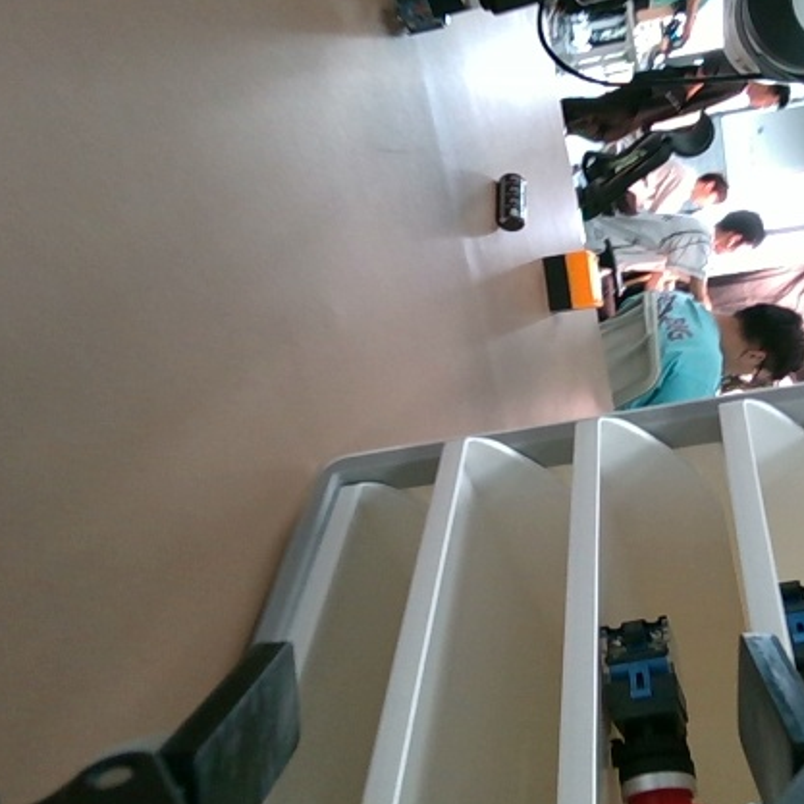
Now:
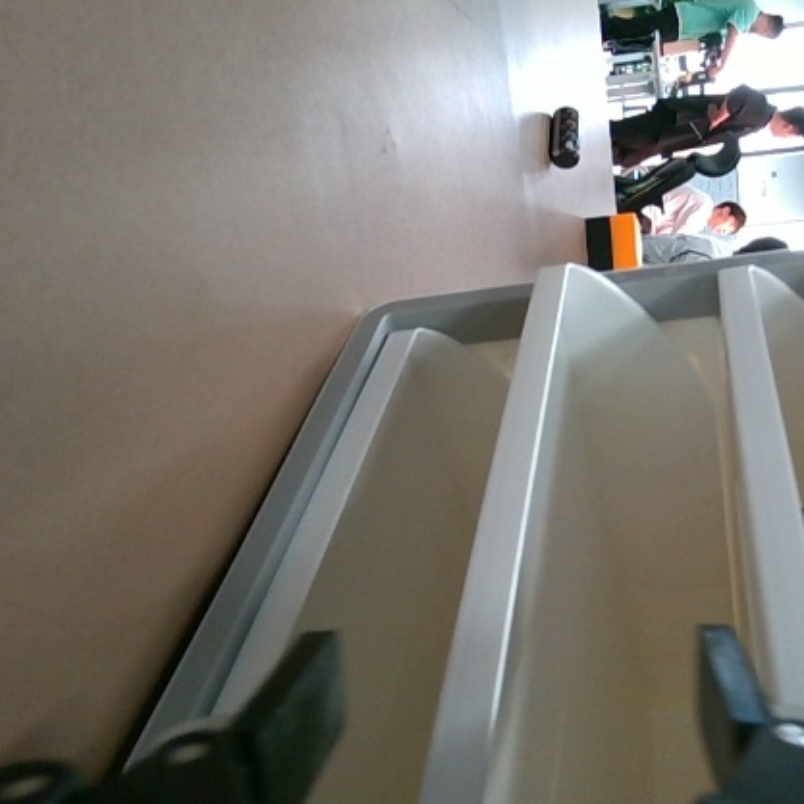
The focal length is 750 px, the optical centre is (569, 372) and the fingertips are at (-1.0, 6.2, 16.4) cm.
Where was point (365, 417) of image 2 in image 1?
[324, 562]
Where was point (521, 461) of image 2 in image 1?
[427, 592]
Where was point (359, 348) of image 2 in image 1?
[316, 503]
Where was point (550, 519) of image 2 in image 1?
[453, 627]
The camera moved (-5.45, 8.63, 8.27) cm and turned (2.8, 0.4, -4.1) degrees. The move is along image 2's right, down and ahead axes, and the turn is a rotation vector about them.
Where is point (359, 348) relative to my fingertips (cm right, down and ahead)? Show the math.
In image 1: (316, 503)
Lens distortion: small
Without the rotation = (316, 503) rotated by (-2.8, -0.4, 4.1) degrees = (298, 523)
Disparity in y = 523 - 348 = 175 px
Pixels from centre = 523 - 372 = 151 px
Depth = (focal length * move down - pixels from centre * move ahead) / disparity = (750 * 8.63 - 151 * 8.27) / 175 = (6472.5 - 1248.77) / 175 = 5223.73 / 175 = 29.8 cm
Right of the camera = (x - centre x) * depth / focal length = (359 - 569) * 29.8 / 750 = -8.3 cm
Down from the camera = (y - centre y) * depth / focal length = (348 - 372) * 29.8 / 750 = -1.0 cm
From the fingertips = (right, down, depth) - fingertips = (-8.3, -1.0, 29.8) - (-1.0, 6.2, 16.4) = (-7.3, -7.2, 13.4) cm
Would closing now pinch that exact spot? no
